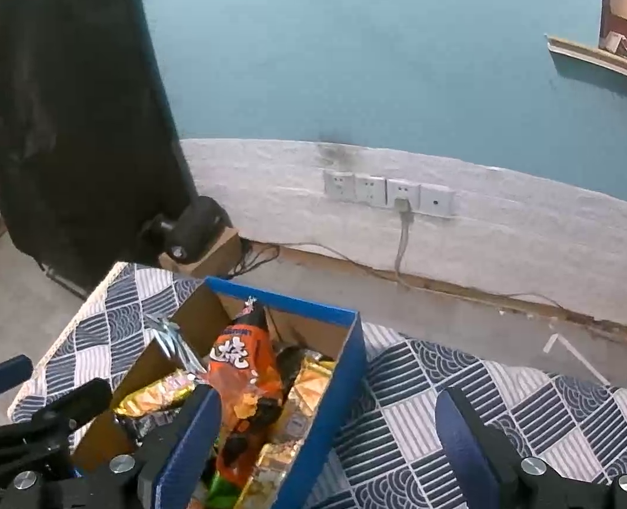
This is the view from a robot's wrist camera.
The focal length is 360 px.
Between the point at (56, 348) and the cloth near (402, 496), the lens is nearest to the cloth near (402, 496).
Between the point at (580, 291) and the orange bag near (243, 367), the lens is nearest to the orange bag near (243, 367).
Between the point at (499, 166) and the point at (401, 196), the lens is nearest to the point at (499, 166).
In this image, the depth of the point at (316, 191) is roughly 1.014m.
